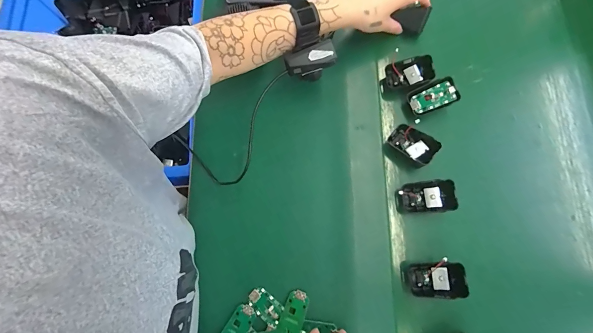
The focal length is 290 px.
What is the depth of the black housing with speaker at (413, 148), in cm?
42.7
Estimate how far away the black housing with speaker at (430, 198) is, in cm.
41.5
